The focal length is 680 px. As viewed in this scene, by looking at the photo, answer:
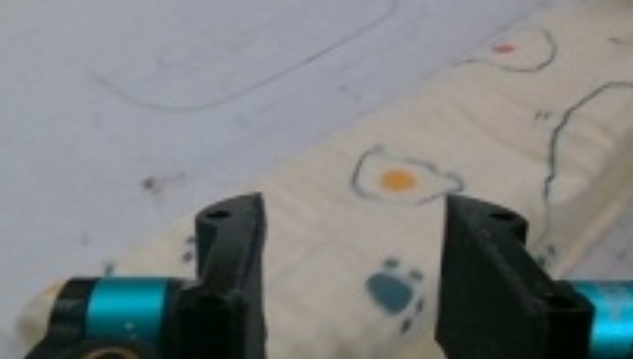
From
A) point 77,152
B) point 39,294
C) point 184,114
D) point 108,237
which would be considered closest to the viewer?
point 39,294

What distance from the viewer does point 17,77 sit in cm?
22.1

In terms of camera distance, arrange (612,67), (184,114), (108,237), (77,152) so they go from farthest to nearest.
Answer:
(612,67) > (184,114) > (77,152) > (108,237)

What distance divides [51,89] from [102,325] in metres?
0.165

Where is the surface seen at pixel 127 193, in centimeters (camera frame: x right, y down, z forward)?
(-5.5, 0.4, 19.7)

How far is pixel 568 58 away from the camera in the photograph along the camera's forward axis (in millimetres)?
258

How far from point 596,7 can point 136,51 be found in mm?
190

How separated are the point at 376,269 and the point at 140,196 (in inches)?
2.91

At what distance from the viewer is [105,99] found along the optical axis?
0.223 metres

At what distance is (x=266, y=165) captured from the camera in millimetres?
218

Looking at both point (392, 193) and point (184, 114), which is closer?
point (392, 193)

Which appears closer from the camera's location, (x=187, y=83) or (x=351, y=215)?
(x=351, y=215)

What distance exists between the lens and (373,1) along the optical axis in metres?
0.313

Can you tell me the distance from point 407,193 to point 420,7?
15.1 cm

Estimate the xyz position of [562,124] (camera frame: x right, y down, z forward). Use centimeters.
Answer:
(7.9, -1.8, 22.6)

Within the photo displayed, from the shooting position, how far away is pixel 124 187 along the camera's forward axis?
0.198 m

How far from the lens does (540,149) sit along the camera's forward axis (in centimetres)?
21.5

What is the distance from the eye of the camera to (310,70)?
26.2 centimetres

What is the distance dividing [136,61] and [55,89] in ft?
0.107

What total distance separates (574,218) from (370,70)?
0.098 meters

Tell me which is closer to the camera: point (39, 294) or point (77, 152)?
point (39, 294)

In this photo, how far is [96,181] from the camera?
197 mm

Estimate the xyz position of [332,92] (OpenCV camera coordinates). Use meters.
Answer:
(0.005, -0.032, 0.255)
